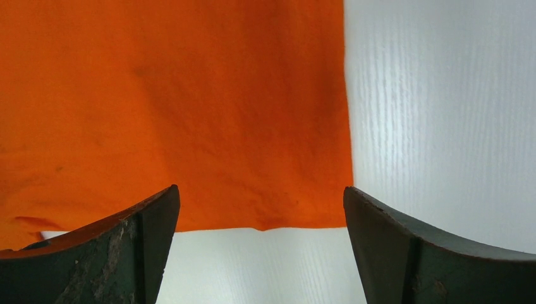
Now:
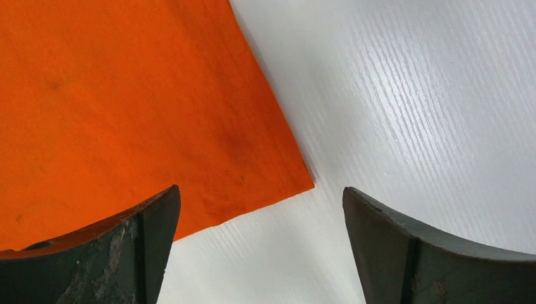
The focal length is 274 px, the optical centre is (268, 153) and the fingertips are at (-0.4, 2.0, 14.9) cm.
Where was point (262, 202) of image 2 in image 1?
[307, 224]
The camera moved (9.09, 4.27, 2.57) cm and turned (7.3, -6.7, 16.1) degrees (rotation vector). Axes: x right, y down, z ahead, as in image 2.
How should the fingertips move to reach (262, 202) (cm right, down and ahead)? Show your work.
Match in image 1: (307, 224)
Lens distortion: small
With the camera's turn undone = (307, 224) rotated by (-7.3, 6.7, -16.1) degrees = (367, 245)
Disparity in x = 367 − 262 = 105 px
Pixels from centre = 367 − 268 = 99 px
Depth = (focal length × move right − pixels from centre × move ahead) / disparity = (274 × 9.09 − 99 × 2.57) / 105 = (2490.66 − 254.43) / 105 = 2236.23 / 105 = 21.3 cm
Right of the camera = (x − centre x) × depth / focal length = (262 − 268) × 21.3 / 274 = -0.5 cm
Down from the camera = (y − centre y) × depth / focal length = (202 − 153) × 21.3 / 274 = 3.8 cm
Offset = (right, down, depth) − fingertips = (-0.5, 3.8, 21.3) − (-0.4, 2.0, 14.9) = (-0.1, 1.8, 6.4) cm
Between the fingers? no
